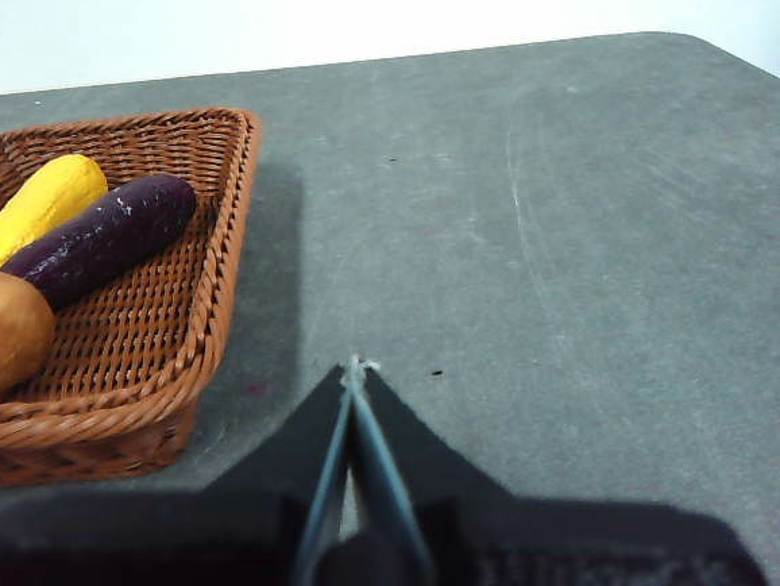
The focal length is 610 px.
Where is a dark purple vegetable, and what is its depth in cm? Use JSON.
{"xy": [139, 218], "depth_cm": 35.0}
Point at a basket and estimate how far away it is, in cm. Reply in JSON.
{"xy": [107, 411], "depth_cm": 20.3}
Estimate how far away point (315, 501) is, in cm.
7.9
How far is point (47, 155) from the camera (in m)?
0.42
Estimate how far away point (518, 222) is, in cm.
39.7
